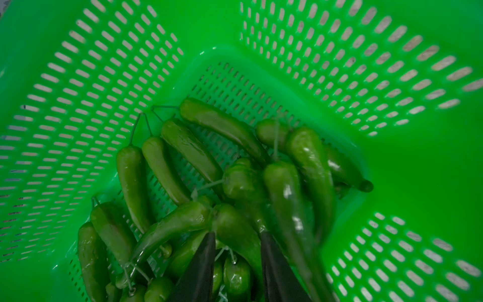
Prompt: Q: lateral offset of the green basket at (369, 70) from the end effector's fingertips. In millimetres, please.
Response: Right 72 millimeters.

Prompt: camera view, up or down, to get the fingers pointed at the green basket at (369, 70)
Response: Up.

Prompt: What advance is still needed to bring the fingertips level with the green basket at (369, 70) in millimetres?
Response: 39 millimeters.

